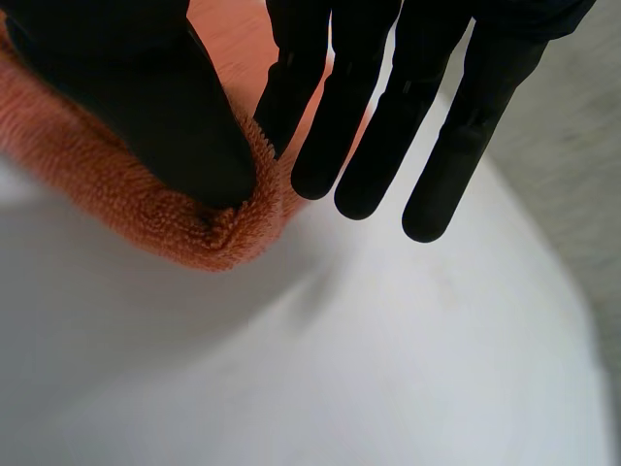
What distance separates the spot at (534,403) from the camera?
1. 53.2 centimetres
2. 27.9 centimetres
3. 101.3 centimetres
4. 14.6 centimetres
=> 2
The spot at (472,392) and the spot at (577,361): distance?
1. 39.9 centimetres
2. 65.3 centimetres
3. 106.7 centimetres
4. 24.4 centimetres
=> 4
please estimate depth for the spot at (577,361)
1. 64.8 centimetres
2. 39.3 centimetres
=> 2
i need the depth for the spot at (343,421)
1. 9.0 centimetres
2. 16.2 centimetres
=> 2
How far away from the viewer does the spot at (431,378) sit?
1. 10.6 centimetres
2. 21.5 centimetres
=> 2
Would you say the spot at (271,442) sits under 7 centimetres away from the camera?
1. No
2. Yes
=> 1
